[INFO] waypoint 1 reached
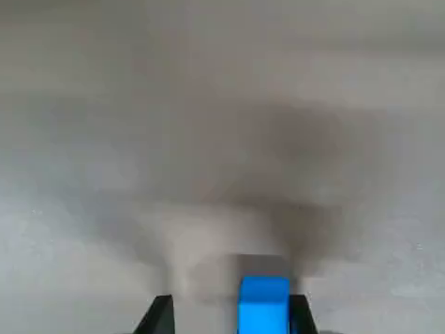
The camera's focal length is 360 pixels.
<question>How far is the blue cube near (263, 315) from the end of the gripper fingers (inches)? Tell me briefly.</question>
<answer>About 0.9 in straight-line.</answer>
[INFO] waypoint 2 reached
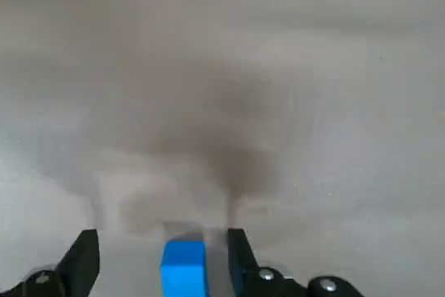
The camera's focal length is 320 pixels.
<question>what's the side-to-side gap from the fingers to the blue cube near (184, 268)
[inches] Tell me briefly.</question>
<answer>Something like 0.4 in to the right.</answer>
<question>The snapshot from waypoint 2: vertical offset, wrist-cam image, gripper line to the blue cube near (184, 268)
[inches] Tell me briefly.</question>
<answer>Nudge it 0.2 in down.</answer>
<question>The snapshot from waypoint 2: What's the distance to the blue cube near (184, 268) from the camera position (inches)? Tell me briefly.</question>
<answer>5.5 in from the camera.</answer>
